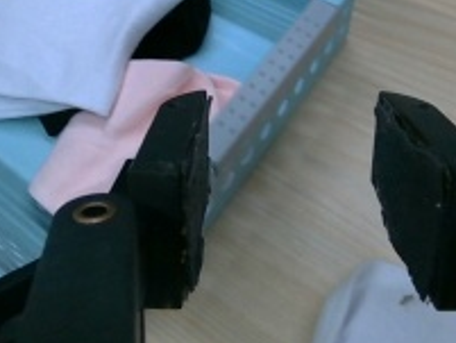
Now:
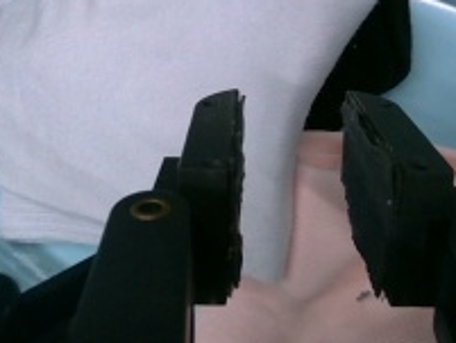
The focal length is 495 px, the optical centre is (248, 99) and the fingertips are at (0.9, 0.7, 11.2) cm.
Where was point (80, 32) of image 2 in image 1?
out of view
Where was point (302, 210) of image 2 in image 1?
[126, 86]
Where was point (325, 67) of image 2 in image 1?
[152, 21]
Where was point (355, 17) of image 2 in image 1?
[172, 0]
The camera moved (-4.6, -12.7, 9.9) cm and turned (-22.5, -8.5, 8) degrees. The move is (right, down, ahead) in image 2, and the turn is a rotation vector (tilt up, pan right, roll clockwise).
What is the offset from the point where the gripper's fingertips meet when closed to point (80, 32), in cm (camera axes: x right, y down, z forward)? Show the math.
In image 1: out of view, so can't triangulate
Depth by eye ≈ 14.9 cm
Right of the camera = (x − centre x) × depth / focal length = (80 − 248) × 14.9 / 495 = -5.1 cm
Down from the camera = (y − centre y) × depth / focal length = (32 − 99) × 14.9 / 495 = -2.0 cm
From the fingertips = (right, down, depth) − fingertips = (-5.1, -2.0, 14.9) − (0.9, 0.7, 11.2) = (-6.0, -2.7, 3.7) cm
Would the fingertips close on that exact spot? no
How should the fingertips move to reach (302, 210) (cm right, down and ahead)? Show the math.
In image 1: (126, 86)
Lens distortion: small
Without the rotation = (126, 86) rotated by (22.5, 8.5, -8) degrees = (180, -104)
Shift in y = -104 − 210 = -314 px
Pixels from centre = -104 − 99 = -203 px
Depth = (focal length × move down − pixels from centre × move ahead) / shift = (495 × (-12.7) − (-203) × 9.9) / (-314) = (-6286.5 − (-2009.7)) / (-314) = -4276.8 / (-314) = 13.6 cm
Right of the camera = (x − centre x) × depth / focal length = (302 − 248) × 13.6 / 495 = 1.5 cm
Down from the camera = (y − centre y) × depth / focal length = (210 − 99) × 13.6 / 495 = 3.0 cm
From the fingertips = (right, down, depth) − fingertips = (1.5, 3.0, 13.6) − (0.9, 0.7, 11.2) = (0.6, 2.3, 2.4) cm
Would the fingertips close on that exact spot? no
